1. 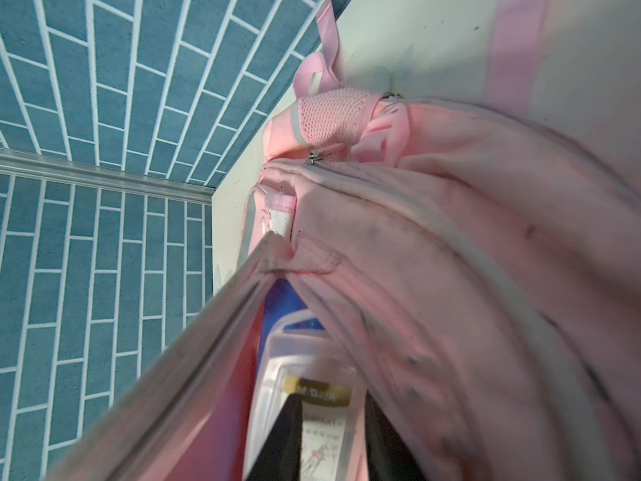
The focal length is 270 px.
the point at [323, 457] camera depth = 9.3 cm
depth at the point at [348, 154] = 19.8 cm
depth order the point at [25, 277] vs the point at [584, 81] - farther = the point at [25, 277]
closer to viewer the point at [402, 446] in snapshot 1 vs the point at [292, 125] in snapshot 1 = the point at [402, 446] in snapshot 1
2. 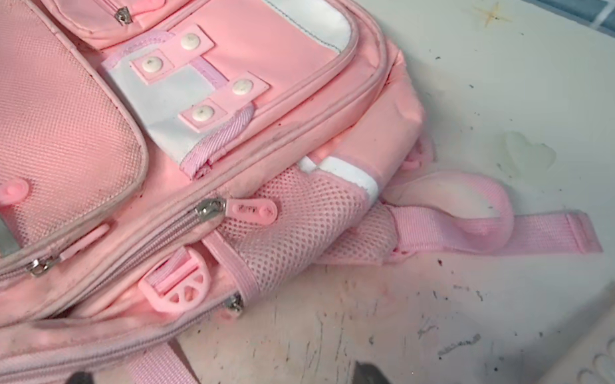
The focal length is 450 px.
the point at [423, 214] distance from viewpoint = 30.8 cm
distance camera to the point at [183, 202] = 24.3 cm
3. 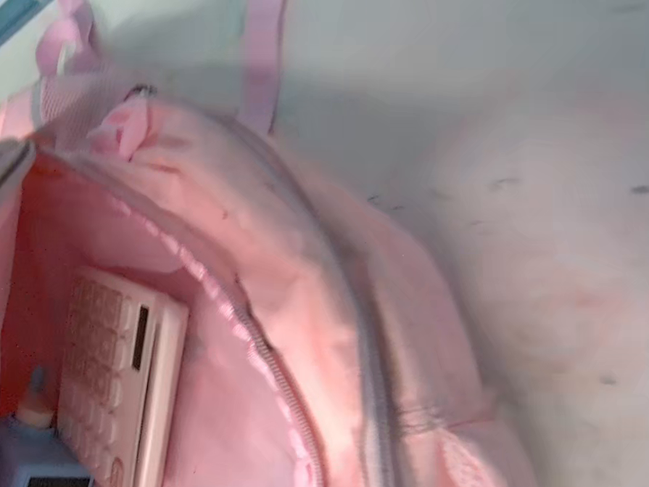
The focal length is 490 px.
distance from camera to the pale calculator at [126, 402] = 17.4 cm
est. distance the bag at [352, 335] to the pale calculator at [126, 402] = 9.4 cm
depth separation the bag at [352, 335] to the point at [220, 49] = 19.5 cm
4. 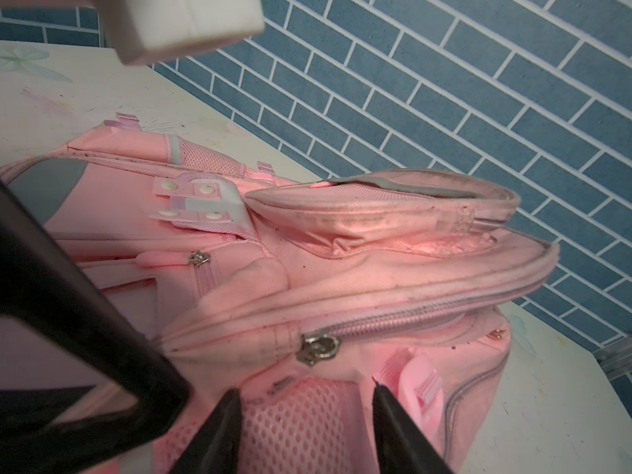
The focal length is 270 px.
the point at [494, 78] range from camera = 43.0 cm
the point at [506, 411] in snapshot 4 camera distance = 32.0 cm
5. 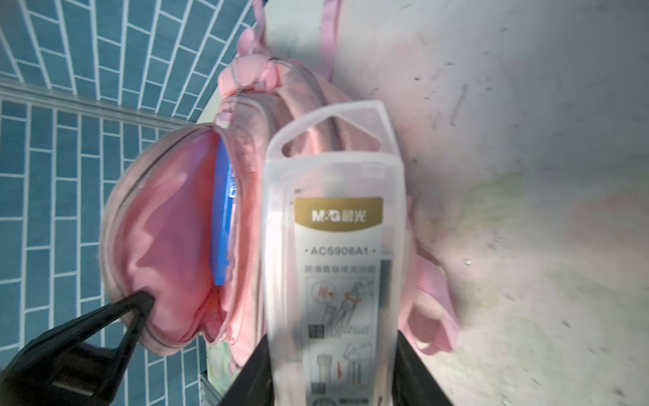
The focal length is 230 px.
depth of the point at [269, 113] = 20.8 cm
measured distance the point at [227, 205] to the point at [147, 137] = 70.9 cm
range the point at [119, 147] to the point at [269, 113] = 70.7 cm
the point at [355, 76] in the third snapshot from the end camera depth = 29.2 cm
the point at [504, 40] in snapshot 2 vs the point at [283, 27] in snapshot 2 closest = the point at [283, 27] in snapshot 2
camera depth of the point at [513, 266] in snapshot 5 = 15.4 cm
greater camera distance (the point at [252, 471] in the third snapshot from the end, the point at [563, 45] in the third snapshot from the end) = the point at [563, 45] in the third snapshot from the end
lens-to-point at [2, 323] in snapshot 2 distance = 20.9 cm
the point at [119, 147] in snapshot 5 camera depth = 64.8 cm
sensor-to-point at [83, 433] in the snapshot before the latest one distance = 6.1 cm
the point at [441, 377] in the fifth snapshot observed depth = 18.8 cm
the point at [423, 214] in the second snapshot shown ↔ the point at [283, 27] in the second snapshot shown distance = 15.4 cm
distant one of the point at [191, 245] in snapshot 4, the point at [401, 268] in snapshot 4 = the point at [191, 245] in snapshot 4
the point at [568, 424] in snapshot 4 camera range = 35.4 cm
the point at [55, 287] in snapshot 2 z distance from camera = 22.1 cm
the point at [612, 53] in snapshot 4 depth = 38.4 cm
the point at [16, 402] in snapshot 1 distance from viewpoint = 45.0 cm
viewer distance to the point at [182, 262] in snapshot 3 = 17.2 cm
